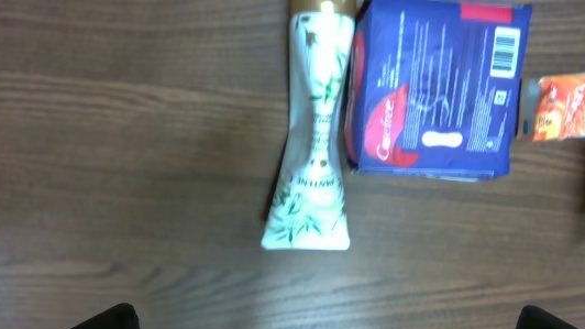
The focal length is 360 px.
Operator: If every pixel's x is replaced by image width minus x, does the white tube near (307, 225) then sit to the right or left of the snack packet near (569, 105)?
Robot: right
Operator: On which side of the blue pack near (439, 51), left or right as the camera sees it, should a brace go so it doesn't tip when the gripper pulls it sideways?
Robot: left
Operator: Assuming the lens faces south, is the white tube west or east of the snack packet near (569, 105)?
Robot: east
